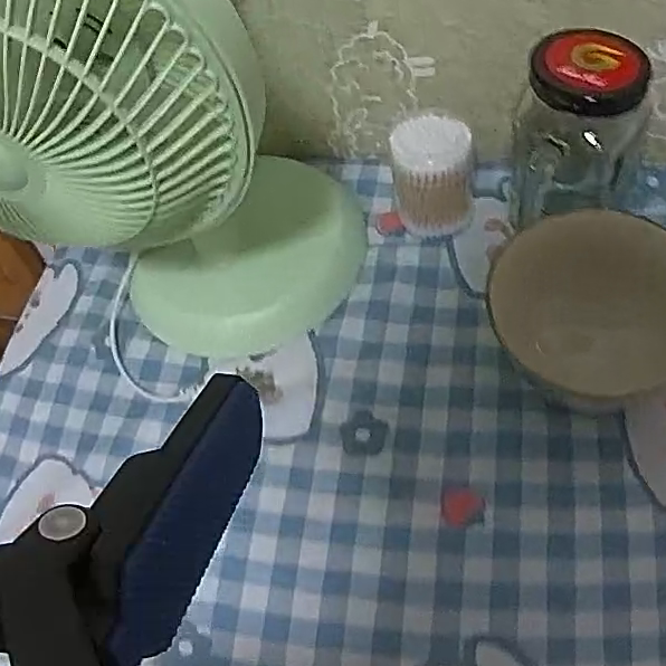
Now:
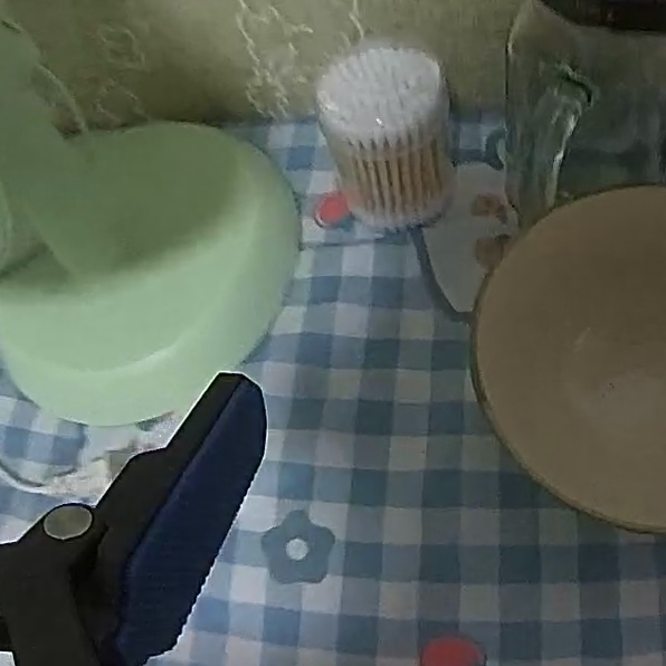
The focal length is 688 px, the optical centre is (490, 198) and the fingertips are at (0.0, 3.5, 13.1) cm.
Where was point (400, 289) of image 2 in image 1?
[436, 275]
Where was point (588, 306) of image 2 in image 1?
[561, 287]
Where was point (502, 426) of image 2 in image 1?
[514, 354]
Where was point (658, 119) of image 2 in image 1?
[608, 168]
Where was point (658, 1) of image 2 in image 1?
[606, 98]
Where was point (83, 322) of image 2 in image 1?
[211, 286]
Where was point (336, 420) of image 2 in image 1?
[392, 355]
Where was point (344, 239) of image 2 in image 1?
[398, 242]
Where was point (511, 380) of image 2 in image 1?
[515, 329]
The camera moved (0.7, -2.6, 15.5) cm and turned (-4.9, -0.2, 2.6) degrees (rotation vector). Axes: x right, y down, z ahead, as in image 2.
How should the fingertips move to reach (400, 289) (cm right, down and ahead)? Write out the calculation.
Match in image 1: (436, 275)
Lens distortion: small
Without the rotation = (436, 275) rotated by (4.9, 0.2, -2.6) degrees = (441, 218)
Shift in y = 218 - 289 = -71 px
Pixels from centre = 218 - 198 = 20 px
Depth = (focal length × move down - pixels from centre × move ahead) / shift = (688 × (-2.6) - 20 × 15.5) / (-71) = (-1788.8 - 310) / (-71) = -2098.8 / (-71) = 29.6 cm
Right of the camera = (x - centre x) × depth / focal length = (400 - 490) × 29.6 / 688 = -3.9 cm
Down from the camera = (y - centre y) × depth / focal length = (289 - 198) × 29.6 / 688 = 3.9 cm
Offset = (right, down, depth) - fingertips = (-3.9, 3.9, 29.6) - (0.0, 3.5, 13.1) = (-3.9, 0.4, 16.5) cm
Between the fingers? no
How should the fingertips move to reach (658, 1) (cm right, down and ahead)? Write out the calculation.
Match in image 1: (606, 98)
Lens distortion: too large to triangulate
Depth by eye ≈ 20.5 cm
Right of the camera ≈ 5.3 cm
Down from the camera ≈ -6.2 cm
Offset = (right, down, depth) - fingertips = (5.3, -6.2, 20.5) - (0.0, 3.5, 13.1) = (5.3, -9.7, 7.4) cm
Between the fingers? no
